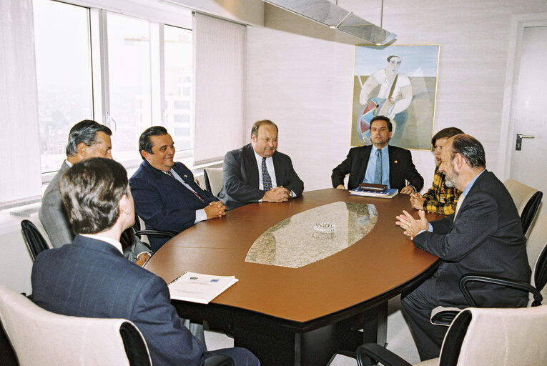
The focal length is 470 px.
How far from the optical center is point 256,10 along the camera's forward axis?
625 cm

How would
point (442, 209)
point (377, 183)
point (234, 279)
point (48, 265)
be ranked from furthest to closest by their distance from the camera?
point (377, 183), point (442, 209), point (234, 279), point (48, 265)

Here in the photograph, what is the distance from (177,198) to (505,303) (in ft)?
7.25

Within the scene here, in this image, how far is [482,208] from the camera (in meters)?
2.40

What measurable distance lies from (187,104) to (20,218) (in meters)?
2.83

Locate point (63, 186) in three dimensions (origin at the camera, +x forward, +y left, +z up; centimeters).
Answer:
(153, 68, -1)

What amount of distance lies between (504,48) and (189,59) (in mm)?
3679

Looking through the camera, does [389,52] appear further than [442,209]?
Yes

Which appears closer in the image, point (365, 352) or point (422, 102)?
point (365, 352)

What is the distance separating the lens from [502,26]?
17.3ft

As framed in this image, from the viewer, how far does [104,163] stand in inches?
61.8

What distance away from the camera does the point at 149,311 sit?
4.72ft

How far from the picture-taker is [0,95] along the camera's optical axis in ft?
10.7

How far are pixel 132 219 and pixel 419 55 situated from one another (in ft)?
15.8

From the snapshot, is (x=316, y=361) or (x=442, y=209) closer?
(x=316, y=361)

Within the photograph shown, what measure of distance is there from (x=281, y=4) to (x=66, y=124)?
8.37ft

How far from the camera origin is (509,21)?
5.22m

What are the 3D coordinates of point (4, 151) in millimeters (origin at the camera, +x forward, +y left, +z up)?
(3309, 1886, 223)

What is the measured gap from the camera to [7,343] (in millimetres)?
1611

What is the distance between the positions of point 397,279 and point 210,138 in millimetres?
4151

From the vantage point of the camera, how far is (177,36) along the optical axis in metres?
5.66

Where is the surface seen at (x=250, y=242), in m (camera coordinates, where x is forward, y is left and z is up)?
(2.64, 0.13, -0.33)

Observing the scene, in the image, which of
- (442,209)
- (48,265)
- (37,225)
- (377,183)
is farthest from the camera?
(377,183)
